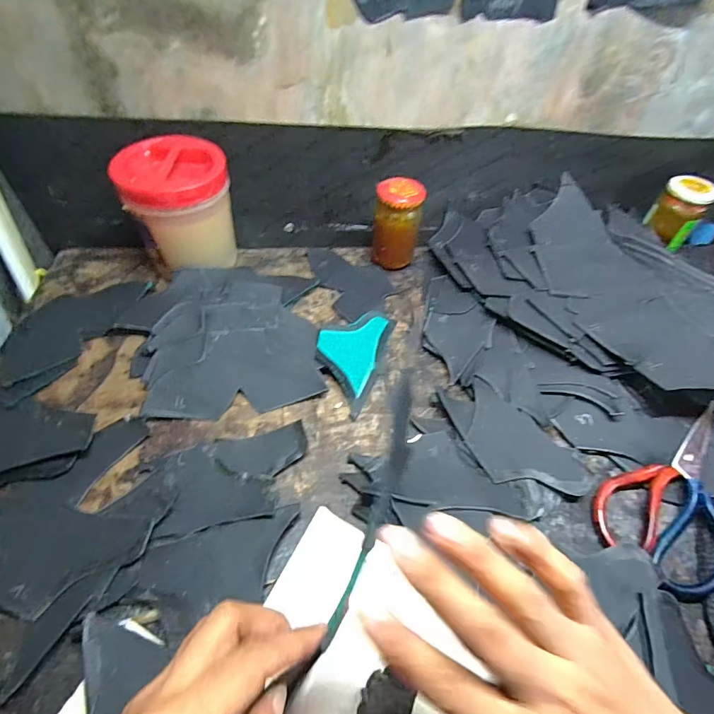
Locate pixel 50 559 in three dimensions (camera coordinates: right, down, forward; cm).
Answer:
(-24.0, 15.9, 32.9)

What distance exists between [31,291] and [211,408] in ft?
1.051

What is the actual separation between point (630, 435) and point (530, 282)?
200 mm

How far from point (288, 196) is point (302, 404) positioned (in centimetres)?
33.5

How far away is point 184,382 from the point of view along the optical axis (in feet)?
1.429

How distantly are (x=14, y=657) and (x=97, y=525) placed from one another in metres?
0.092

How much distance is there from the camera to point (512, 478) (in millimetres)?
395

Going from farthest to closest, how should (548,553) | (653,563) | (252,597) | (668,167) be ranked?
(668,167) > (653,563) > (252,597) > (548,553)

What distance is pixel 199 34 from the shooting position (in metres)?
0.466

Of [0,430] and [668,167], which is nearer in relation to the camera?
[0,430]

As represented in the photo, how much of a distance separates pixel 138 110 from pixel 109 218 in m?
0.180

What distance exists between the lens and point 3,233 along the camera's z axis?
0.500 metres

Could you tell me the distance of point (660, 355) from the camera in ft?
1.364

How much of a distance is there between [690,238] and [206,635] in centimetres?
83.3

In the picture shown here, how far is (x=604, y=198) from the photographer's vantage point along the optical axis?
2.007ft

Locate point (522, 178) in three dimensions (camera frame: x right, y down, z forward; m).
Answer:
(0.237, -0.256, 0.604)

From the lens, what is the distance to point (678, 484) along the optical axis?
1.312 ft

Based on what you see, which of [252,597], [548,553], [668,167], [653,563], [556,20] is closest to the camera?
[548,553]

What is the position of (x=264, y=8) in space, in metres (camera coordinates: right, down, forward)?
(-0.099, -0.374, 0.450)

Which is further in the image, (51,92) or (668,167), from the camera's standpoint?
(668,167)

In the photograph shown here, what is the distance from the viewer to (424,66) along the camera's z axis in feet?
1.637

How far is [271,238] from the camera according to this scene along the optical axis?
2.206 feet

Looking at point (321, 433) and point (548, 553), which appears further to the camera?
point (321, 433)
